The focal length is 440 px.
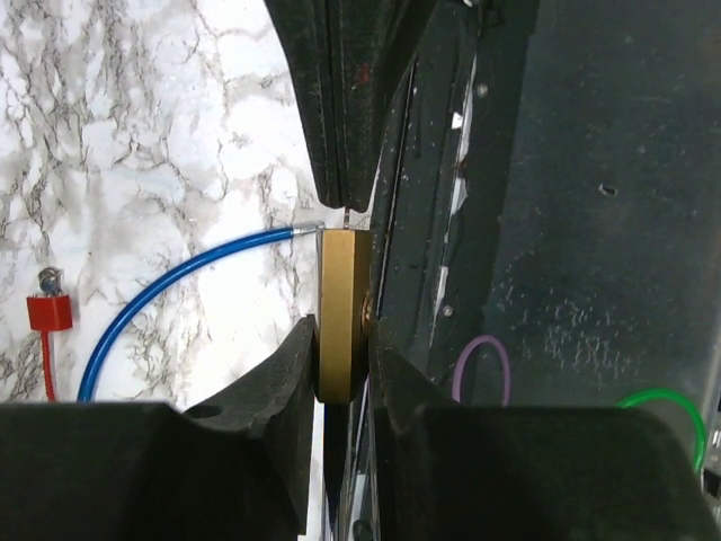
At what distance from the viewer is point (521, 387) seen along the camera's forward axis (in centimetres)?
52.9

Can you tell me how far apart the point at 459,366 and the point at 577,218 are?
0.224 metres

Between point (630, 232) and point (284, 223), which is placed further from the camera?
point (630, 232)

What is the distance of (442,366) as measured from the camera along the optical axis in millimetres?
500

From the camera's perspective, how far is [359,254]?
11.4 cm

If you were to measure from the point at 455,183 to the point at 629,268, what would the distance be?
10.13 inches

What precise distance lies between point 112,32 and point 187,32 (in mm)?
63

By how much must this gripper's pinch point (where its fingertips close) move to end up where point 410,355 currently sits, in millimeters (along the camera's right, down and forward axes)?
(59, 70, 342)

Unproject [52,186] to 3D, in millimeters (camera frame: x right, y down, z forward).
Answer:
(-278, -80, 390)

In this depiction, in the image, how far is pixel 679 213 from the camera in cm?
55.1

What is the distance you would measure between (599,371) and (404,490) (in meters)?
0.595

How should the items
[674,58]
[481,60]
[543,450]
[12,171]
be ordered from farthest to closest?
[674,58] > [481,60] > [12,171] > [543,450]

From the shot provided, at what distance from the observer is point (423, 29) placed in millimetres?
117

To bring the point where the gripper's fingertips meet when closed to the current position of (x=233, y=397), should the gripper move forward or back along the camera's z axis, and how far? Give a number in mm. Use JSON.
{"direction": "back", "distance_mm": 66}

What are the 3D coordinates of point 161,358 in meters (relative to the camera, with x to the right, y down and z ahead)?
(-0.198, 0.081, 0.431)

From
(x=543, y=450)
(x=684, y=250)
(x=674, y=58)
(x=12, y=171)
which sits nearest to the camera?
(x=543, y=450)

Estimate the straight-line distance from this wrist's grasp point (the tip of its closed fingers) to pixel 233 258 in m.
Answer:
0.312

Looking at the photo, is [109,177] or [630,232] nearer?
[109,177]

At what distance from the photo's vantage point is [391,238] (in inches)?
18.60

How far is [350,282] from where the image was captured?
110 millimetres

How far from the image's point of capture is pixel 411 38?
0.378 feet

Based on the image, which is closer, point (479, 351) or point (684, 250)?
point (479, 351)

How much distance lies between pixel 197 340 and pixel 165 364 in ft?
0.127

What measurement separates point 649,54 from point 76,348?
0.697 meters

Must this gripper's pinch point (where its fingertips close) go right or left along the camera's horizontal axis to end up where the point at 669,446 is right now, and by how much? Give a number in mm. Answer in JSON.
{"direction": "right", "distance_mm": 29}

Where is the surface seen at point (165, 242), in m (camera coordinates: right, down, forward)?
(-0.189, -0.031, 0.418)

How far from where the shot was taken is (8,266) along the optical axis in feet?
1.280
